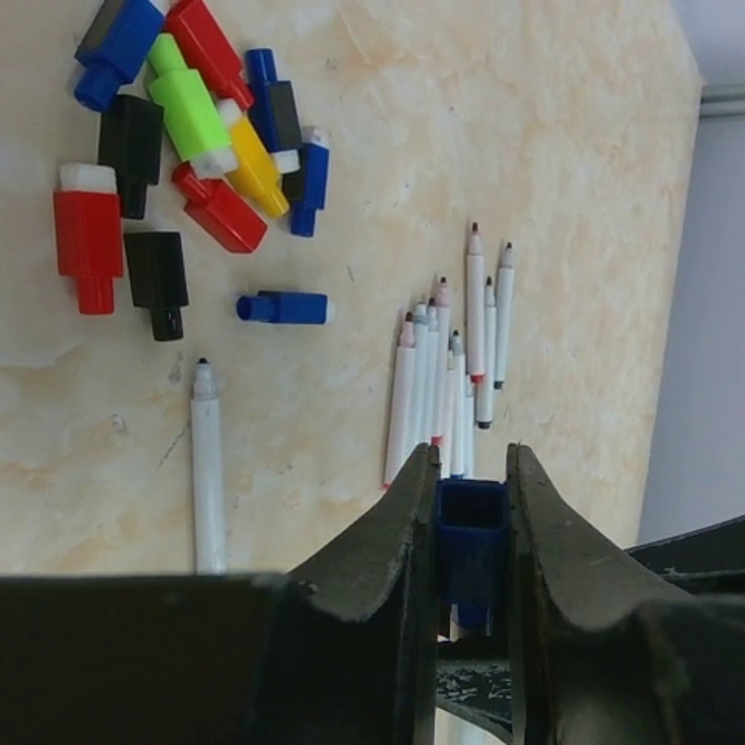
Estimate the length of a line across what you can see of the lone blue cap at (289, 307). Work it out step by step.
Real span ≈ 3.5 cm
Endpoints: (236, 305), (328, 309)
Apparent span = sqrt((328 - 236)^2 + (309 - 305)^2) = 92 px
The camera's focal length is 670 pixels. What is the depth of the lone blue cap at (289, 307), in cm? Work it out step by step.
Distance from the camera = focal length * real span / apparent span = 670 * 3.5 / 92 = 25.5 cm
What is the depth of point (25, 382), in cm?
18.2
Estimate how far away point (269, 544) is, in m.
0.266
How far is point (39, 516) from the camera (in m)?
0.188
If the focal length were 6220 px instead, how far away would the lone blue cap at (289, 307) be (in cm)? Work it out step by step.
Distance from the camera = focal length * real span / apparent span = 6220 * 3.5 / 92 = 236.6 cm
